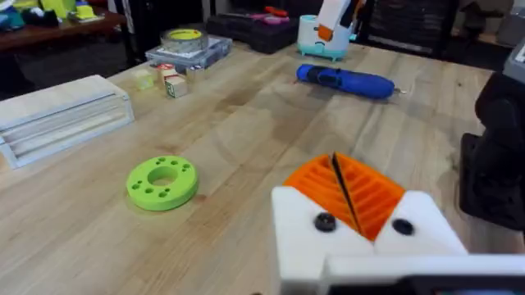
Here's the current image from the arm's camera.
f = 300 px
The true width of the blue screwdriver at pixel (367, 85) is 43 mm.
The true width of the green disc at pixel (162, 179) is 88 mm.
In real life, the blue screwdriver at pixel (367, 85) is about 203 mm long.
